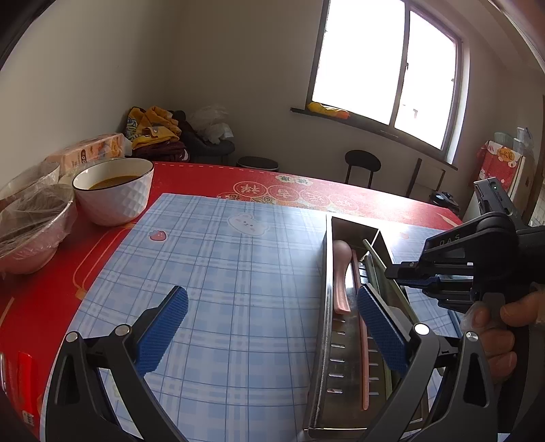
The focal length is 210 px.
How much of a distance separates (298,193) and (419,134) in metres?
1.576

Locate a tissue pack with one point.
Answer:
(92,150)

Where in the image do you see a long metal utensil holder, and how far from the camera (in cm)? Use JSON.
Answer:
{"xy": [322, 323], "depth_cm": 15.6}

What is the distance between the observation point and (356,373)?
0.142m

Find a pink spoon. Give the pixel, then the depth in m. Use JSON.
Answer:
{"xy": [341, 272], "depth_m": 0.246}

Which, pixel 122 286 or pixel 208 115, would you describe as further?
pixel 208 115

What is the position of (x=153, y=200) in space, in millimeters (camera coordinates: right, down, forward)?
(-216, -48, 341)

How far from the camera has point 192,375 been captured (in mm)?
126

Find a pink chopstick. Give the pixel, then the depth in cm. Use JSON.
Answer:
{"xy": [363, 357], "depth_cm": 15.4}

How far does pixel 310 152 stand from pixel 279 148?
0.651ft

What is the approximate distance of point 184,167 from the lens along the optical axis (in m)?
0.509

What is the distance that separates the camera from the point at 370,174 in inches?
47.84

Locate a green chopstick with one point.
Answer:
(373, 253)

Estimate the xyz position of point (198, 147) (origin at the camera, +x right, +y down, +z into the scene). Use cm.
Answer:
(-32.7, -35.4, 85.9)

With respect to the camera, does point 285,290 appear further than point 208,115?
No

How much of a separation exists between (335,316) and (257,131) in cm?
115.8

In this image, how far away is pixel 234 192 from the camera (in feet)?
1.372

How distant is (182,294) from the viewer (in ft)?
0.326

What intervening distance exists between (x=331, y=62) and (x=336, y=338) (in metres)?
1.510

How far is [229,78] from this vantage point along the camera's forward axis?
96.6cm

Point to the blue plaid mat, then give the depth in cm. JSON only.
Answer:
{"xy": [221, 272], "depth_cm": 23.1}

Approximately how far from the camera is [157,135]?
63.9 cm

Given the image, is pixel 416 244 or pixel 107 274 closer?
pixel 107 274
